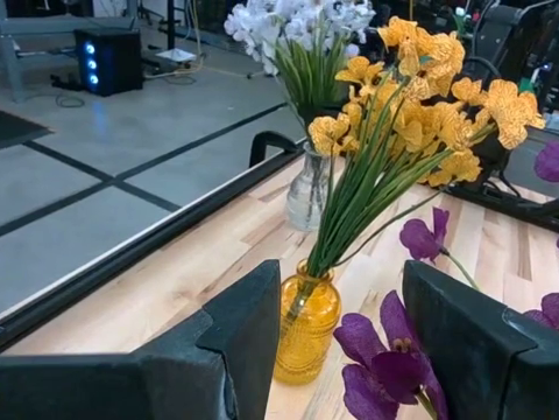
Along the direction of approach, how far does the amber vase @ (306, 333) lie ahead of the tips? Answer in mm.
187 mm

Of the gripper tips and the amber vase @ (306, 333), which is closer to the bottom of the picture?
The amber vase @ (306, 333)

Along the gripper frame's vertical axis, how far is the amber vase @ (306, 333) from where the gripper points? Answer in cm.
Down by 16.2 cm

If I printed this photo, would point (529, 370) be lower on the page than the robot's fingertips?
Yes

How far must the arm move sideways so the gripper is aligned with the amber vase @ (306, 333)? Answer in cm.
Left by 1.2 cm

